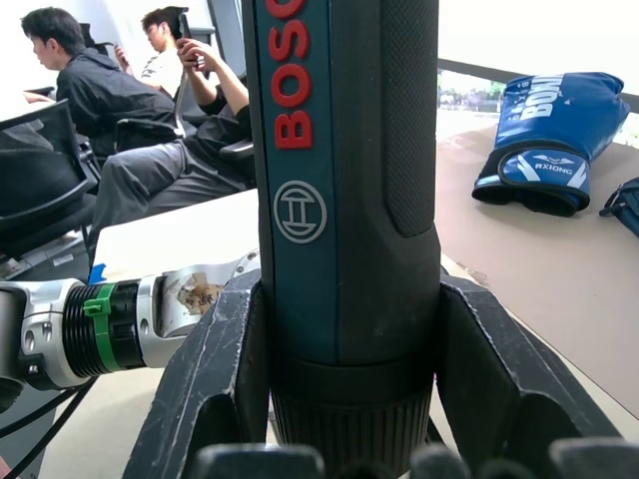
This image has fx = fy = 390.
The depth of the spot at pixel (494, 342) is 6.3 cm.
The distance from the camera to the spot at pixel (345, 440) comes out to 8.1 cm.
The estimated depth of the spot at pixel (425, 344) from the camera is 7.9 cm.
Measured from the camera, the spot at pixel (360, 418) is 7.8 cm away.
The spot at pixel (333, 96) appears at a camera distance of 6.3 cm.
